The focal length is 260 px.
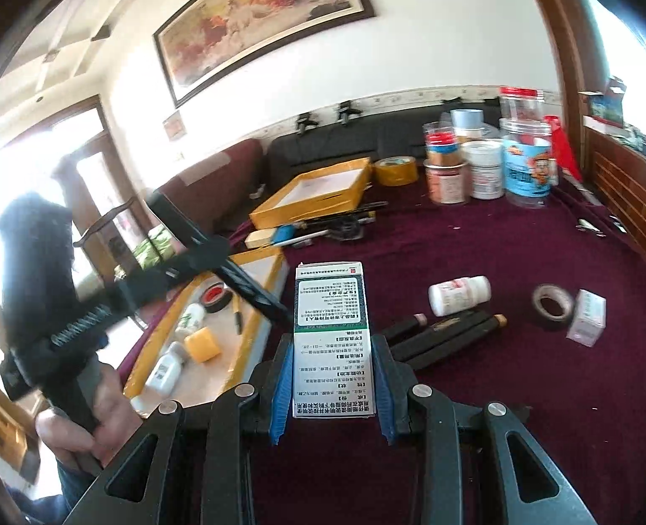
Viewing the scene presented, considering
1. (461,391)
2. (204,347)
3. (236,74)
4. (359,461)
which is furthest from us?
(236,74)

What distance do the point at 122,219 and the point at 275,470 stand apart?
340.4 centimetres

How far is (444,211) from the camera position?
0.437m

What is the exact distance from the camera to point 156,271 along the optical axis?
10.7 centimetres

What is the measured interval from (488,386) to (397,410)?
17.9 cm

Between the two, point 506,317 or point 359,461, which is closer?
point 359,461

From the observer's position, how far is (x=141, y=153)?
2.253m

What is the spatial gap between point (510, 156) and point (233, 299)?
550 millimetres

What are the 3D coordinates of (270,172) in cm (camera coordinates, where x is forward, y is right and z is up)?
(173.4, -37.6, 64.0)

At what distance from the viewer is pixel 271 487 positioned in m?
0.155

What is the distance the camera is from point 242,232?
0.601m

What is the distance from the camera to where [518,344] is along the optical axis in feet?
0.644

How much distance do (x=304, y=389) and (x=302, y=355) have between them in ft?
0.049

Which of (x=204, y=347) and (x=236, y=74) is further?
(x=236, y=74)

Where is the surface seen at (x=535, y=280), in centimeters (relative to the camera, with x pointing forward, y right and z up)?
(24.7, 27.1, -1.9)

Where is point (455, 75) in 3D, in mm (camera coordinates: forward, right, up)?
(1148, 819, 1201)

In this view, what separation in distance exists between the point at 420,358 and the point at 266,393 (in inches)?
7.09

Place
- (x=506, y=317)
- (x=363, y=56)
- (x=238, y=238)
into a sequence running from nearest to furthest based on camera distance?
(x=506, y=317)
(x=238, y=238)
(x=363, y=56)

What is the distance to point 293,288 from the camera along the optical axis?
382 mm

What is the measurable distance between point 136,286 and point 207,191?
1.522 m

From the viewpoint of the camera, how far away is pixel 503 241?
32.5 cm

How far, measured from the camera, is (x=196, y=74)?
1.576 metres
